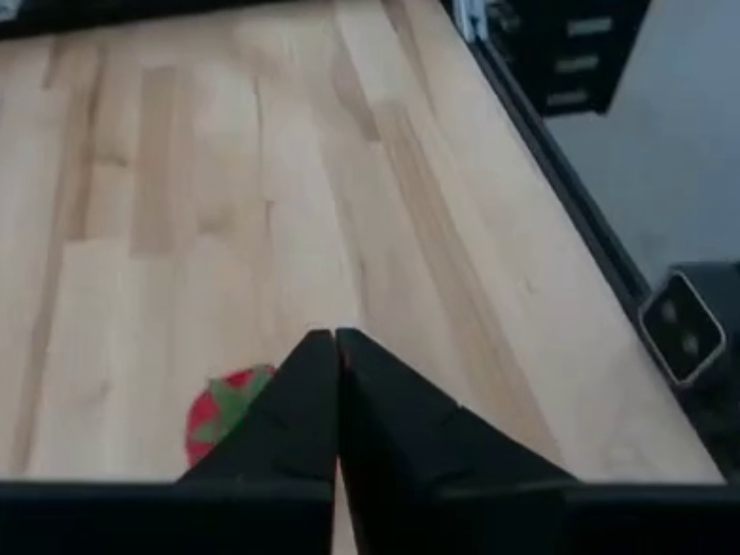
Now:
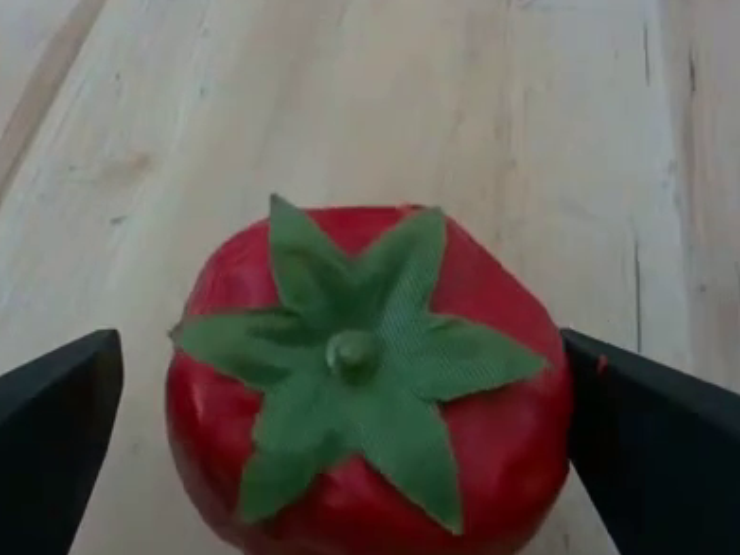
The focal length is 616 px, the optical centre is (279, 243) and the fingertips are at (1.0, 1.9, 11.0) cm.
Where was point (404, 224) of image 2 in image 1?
[255, 373]
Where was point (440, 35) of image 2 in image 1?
[239, 272]
